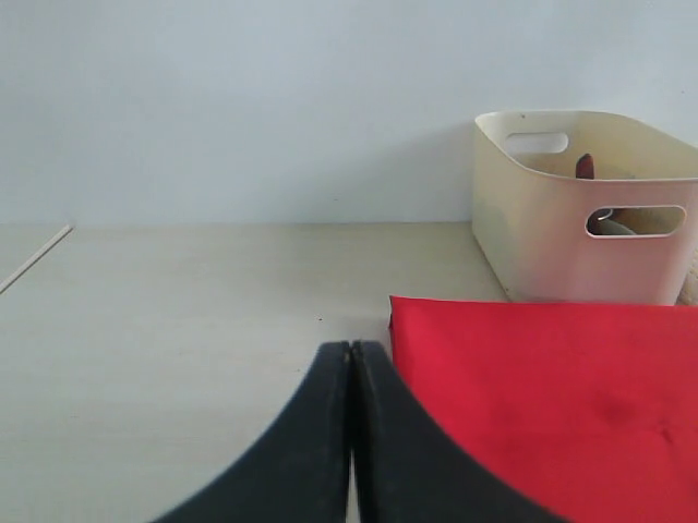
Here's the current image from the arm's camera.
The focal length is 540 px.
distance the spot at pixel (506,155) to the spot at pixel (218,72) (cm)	32.7
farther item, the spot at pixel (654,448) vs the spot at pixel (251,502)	spot at pixel (654,448)
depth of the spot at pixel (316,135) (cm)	63.1
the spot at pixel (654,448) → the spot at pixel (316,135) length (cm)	44.8
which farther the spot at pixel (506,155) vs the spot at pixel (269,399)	spot at pixel (506,155)
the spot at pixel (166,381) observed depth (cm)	42.6
